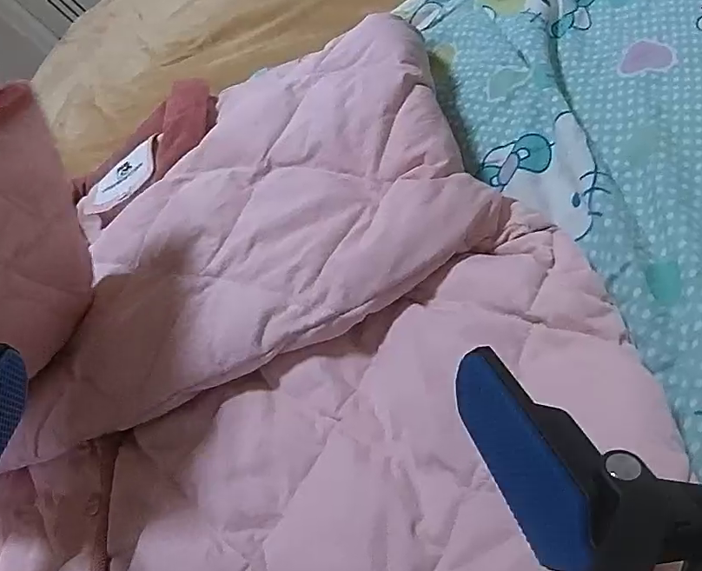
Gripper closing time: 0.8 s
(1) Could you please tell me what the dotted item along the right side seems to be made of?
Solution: It seems to be made of soft fabric.
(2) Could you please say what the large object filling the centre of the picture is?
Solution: It is a pink quilted jacket.
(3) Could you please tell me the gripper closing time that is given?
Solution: The gripper closing time is 0.8 s.
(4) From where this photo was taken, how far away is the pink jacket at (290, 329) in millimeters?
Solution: 241 mm.
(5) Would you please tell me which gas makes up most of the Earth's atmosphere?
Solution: Nitrogen
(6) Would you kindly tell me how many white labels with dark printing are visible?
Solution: Just one
